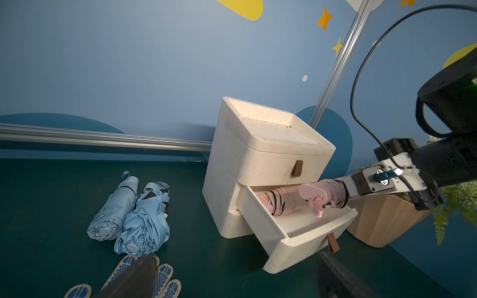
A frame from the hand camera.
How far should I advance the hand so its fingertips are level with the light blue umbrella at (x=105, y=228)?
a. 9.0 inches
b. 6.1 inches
b
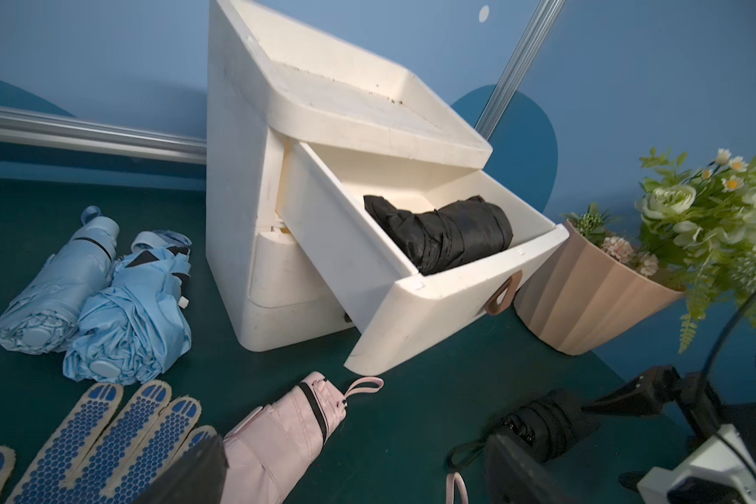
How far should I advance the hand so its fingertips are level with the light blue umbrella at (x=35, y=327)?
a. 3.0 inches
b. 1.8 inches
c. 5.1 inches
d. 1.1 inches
c
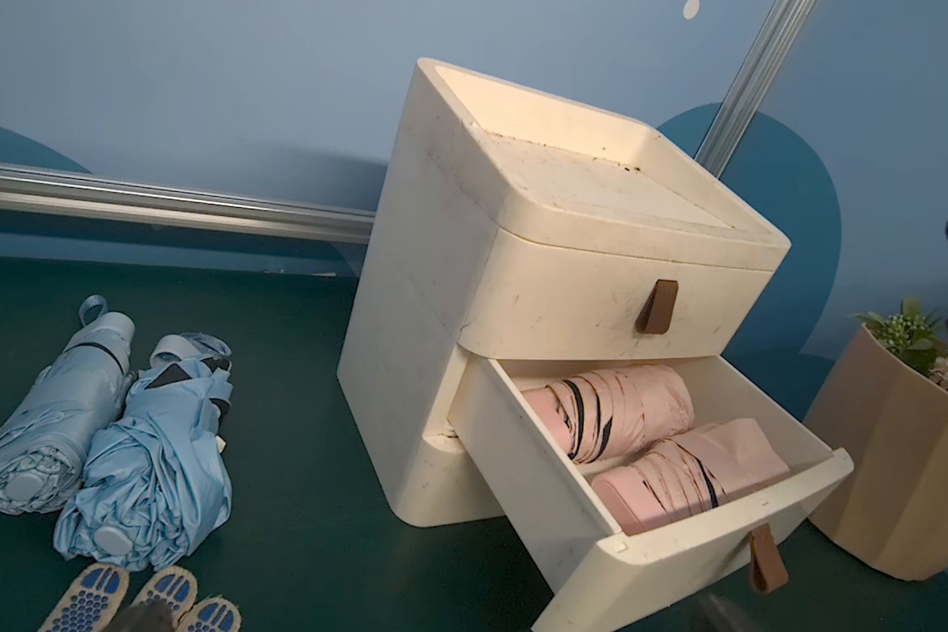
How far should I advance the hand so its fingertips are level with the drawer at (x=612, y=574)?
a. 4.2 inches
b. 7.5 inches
a
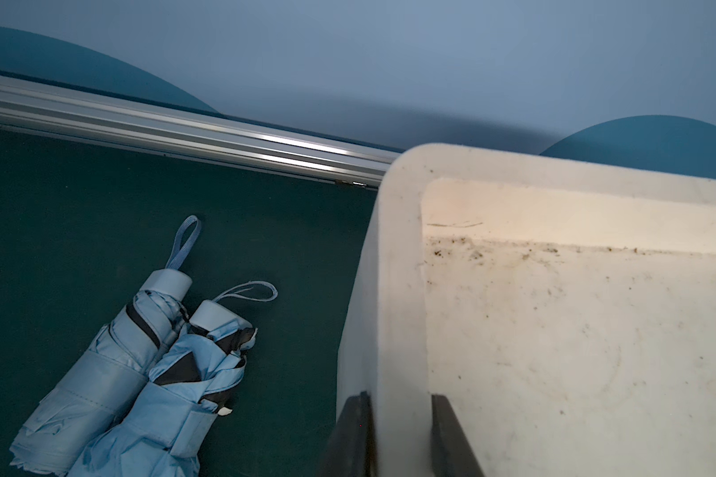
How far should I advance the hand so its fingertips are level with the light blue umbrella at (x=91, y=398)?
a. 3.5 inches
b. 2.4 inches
a
